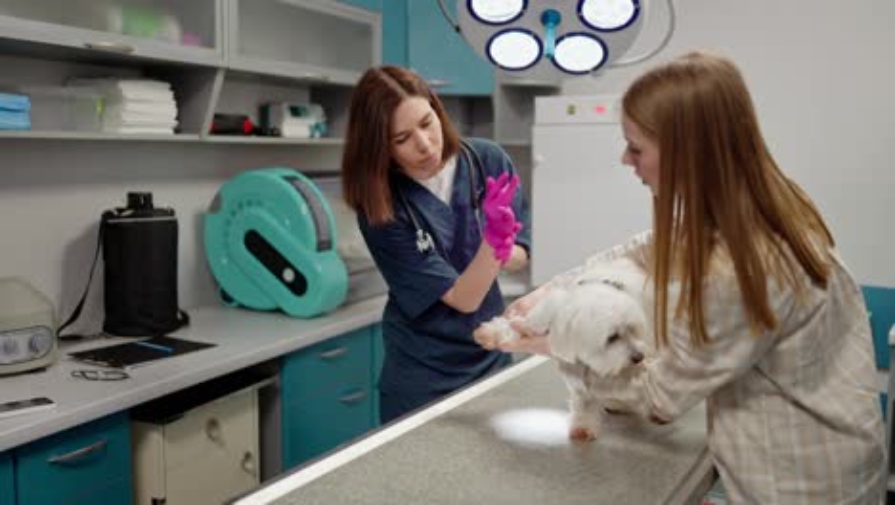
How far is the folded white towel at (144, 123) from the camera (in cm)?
249.6
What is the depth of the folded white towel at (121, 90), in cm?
246.9
